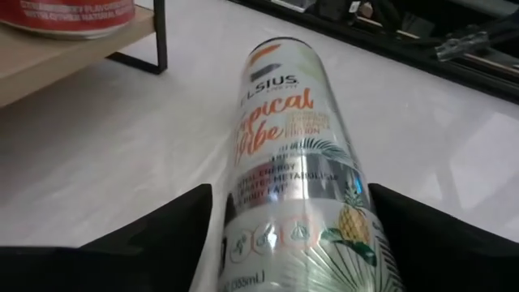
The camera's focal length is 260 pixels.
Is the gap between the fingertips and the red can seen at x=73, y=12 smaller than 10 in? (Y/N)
Y
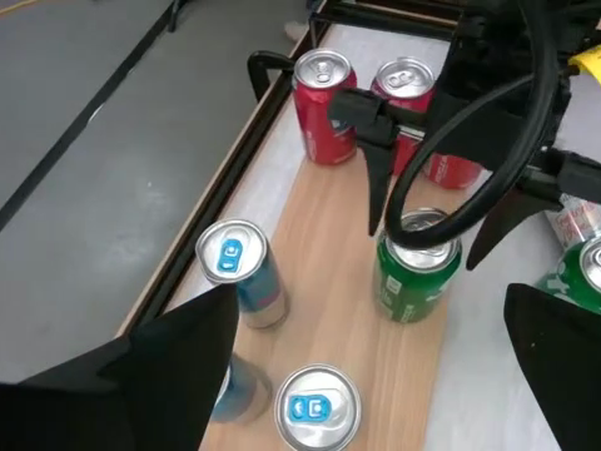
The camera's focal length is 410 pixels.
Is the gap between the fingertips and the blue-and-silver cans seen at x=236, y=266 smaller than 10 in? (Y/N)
Y
